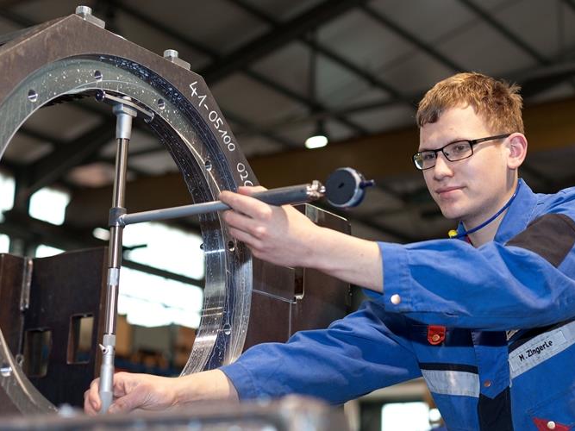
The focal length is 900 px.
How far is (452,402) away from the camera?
1615 mm

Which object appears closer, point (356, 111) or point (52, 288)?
point (52, 288)

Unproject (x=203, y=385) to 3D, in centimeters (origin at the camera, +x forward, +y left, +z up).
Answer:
(142, 13, -27)

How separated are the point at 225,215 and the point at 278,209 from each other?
7cm

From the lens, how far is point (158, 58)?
4.68ft

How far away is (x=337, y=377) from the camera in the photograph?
159cm

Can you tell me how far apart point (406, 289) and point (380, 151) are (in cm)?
528

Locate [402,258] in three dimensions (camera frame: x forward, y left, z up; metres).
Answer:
(1.18, -0.15, -0.06)

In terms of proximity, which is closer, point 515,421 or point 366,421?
point 515,421

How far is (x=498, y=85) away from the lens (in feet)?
5.65

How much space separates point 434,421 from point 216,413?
3.46m

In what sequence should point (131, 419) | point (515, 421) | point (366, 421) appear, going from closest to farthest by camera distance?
point (131, 419), point (515, 421), point (366, 421)

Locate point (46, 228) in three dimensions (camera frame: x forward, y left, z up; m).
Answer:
(8.23, 2.20, -0.12)

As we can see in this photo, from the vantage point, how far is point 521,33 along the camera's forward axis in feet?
24.1

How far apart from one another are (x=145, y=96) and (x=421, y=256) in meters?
0.52

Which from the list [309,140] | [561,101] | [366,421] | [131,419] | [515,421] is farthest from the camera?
[366,421]

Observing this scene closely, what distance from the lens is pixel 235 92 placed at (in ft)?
25.0

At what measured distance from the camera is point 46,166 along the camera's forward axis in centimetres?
801

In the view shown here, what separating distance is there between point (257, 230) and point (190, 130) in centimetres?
42

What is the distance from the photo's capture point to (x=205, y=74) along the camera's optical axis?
730cm

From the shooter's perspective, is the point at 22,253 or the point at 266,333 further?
the point at 22,253

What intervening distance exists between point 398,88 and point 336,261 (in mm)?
6849

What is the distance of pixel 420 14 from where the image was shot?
7.01 m
